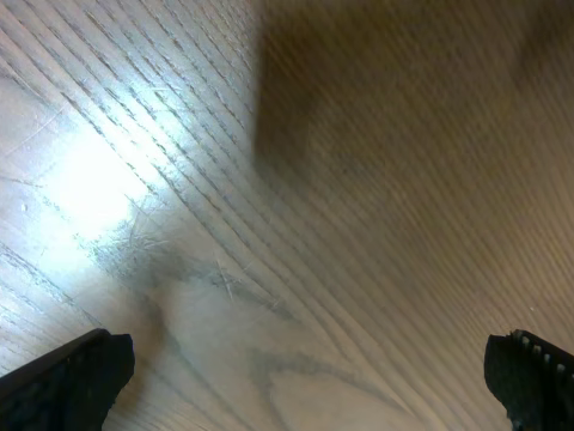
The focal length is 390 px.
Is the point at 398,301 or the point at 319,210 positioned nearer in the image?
the point at 319,210

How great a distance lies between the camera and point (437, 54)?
0.148 metres

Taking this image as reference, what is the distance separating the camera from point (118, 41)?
14.6 cm

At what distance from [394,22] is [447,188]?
0.247 ft

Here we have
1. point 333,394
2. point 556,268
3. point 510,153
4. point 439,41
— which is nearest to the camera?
point 439,41

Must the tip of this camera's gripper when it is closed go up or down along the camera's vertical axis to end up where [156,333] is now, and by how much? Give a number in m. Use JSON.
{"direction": "down", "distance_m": 0.028}

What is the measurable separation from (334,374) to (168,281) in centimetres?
10.9

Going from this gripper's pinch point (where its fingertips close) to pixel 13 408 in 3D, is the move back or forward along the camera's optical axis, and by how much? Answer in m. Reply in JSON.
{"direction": "back", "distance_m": 0.029}

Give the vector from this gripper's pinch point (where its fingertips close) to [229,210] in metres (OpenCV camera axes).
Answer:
(-0.031, -0.036, 0.082)

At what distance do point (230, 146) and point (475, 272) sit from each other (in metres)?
0.137

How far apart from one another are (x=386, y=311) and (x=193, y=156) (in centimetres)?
12.6

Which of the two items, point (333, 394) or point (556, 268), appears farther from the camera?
point (333, 394)

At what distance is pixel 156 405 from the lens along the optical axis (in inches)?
9.14

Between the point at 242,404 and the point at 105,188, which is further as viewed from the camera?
the point at 242,404

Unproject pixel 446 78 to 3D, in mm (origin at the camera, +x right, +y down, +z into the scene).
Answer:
(64, -55, 152)

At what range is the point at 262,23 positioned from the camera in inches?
5.64

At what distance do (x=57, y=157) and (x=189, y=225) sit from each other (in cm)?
6.0

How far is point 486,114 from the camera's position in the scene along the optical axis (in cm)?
15.8

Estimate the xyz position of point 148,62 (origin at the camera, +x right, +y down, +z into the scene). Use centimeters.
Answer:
(-5.2, -5.7, 14.9)

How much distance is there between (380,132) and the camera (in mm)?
162

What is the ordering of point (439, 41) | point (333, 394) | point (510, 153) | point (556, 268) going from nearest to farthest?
point (439, 41)
point (510, 153)
point (556, 268)
point (333, 394)

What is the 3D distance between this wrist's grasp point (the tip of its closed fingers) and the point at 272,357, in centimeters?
13.1

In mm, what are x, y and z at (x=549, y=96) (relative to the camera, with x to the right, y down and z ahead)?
(110, -50, 155)

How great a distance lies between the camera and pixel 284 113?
0.518 ft

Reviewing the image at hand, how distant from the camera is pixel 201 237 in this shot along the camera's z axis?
0.183m

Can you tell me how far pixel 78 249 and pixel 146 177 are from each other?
0.051 meters

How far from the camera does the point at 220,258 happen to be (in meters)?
0.188
